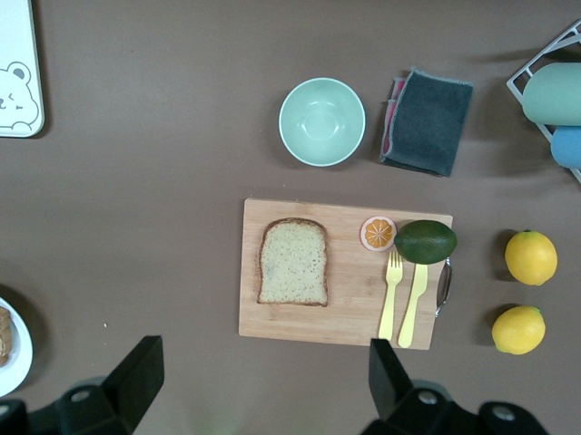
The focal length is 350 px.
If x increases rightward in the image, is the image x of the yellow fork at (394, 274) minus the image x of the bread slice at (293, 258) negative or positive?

positive

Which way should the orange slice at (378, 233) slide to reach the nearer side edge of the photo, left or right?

right

